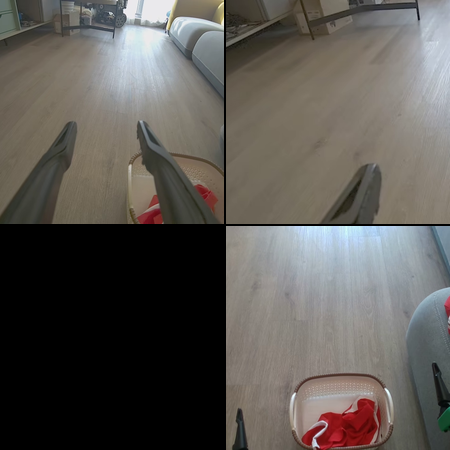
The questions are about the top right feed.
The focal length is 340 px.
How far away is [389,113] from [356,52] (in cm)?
82.7

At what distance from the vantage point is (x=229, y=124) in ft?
5.001

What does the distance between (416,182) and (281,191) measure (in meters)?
0.380

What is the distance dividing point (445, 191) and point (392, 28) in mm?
1646

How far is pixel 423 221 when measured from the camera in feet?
2.456

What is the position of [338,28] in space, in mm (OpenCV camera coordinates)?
(11, -594, 2549)

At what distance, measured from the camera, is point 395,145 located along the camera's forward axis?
105.1cm

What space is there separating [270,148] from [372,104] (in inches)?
15.51

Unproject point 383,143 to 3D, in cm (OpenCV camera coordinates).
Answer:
(14.0, 10.0, 107.8)

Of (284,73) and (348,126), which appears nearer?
(348,126)

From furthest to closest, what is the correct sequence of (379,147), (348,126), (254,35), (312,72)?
(254,35) > (312,72) > (348,126) > (379,147)

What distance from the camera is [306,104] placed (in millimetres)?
1517

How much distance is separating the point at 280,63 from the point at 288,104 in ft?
1.990

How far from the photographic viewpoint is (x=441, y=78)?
1.400 metres

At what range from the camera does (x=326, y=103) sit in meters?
1.467

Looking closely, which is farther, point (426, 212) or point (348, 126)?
point (348, 126)

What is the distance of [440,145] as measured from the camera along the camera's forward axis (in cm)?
97.9

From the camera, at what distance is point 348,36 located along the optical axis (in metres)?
2.332

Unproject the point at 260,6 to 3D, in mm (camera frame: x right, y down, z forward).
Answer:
(-441, -636, 2282)

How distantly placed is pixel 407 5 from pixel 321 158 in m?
1.590

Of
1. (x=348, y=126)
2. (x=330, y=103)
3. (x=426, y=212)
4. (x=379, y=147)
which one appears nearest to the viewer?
(x=426, y=212)

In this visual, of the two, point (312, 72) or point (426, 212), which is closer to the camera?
point (426, 212)

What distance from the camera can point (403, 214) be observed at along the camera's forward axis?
2.579ft
